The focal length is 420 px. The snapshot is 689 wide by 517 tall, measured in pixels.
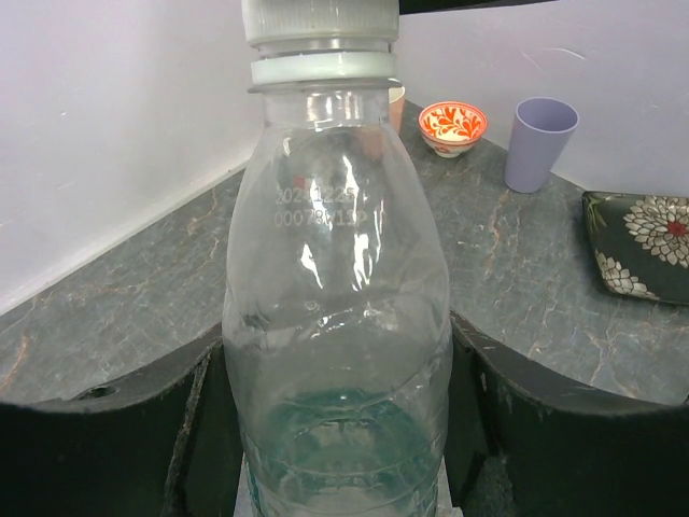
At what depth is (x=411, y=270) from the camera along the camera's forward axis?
89 millimetres

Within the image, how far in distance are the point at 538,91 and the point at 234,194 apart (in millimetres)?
539

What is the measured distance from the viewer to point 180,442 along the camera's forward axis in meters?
0.077

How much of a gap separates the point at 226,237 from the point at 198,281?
3.38 inches

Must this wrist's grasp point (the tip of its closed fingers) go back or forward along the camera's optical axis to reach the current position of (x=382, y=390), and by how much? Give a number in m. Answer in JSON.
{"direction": "back", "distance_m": 0.063}

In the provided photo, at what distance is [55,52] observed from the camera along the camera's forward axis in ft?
1.612

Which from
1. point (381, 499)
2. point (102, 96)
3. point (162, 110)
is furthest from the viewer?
point (162, 110)

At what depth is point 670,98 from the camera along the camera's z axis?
575 mm

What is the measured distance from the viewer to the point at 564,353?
51.2cm

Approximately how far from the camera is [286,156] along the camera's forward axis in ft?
0.279

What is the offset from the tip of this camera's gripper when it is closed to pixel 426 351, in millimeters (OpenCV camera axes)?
(18, 1, -59)

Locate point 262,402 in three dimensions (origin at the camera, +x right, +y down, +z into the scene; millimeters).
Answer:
(-19, 30, 89)

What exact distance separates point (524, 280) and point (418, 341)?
1.771ft

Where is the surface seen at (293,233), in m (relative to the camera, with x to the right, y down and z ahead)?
(-0.011, -0.005, 0.084)

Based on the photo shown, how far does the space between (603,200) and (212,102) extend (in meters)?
0.627

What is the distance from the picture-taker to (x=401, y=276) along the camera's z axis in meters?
0.087

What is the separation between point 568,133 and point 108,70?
24.40 inches

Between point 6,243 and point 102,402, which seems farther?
point 6,243

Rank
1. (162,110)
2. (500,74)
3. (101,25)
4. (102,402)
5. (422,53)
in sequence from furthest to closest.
(422,53) → (500,74) → (162,110) → (101,25) → (102,402)

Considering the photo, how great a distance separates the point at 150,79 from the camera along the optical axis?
22.99 inches

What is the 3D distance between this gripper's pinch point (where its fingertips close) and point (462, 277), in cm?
46.5

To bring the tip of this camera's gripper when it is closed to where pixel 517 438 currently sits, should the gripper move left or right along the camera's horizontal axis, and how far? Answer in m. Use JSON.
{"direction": "right", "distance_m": 0.032}

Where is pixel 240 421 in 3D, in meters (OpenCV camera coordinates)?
(-0.028, 0.041, 0.105)

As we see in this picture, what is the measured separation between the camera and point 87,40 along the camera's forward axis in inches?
20.01

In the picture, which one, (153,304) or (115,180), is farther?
(115,180)

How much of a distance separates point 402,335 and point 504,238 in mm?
583

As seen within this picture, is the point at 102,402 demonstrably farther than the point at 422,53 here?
No
